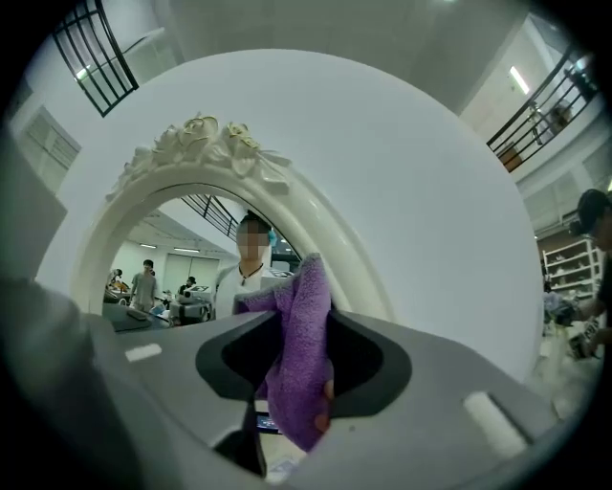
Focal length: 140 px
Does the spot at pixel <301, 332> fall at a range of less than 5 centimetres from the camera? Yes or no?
No
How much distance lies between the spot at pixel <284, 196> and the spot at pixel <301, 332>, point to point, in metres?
0.105
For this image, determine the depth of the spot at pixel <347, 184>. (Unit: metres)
0.131
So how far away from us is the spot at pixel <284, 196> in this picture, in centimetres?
11.7
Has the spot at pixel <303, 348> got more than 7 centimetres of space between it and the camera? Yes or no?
Yes
